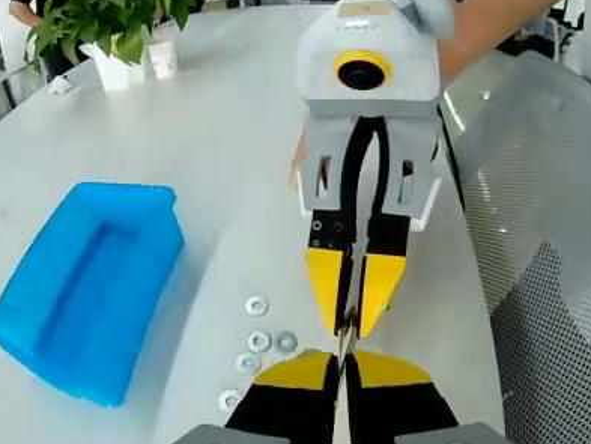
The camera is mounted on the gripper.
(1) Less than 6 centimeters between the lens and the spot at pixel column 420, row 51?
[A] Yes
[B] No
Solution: B
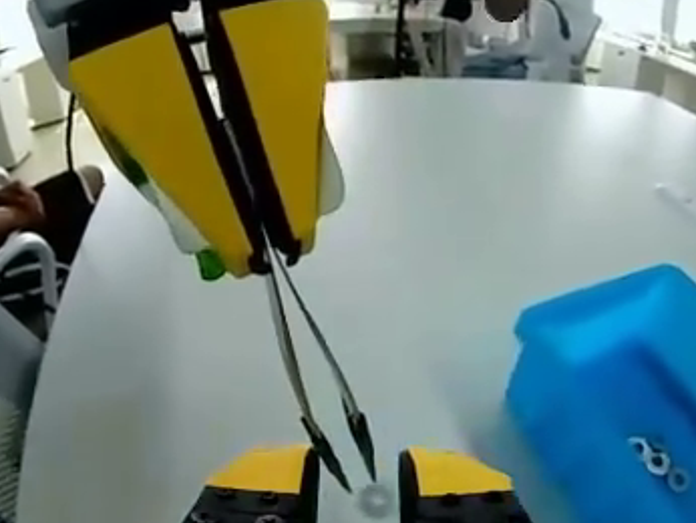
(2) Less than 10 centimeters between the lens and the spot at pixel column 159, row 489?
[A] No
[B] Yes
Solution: A
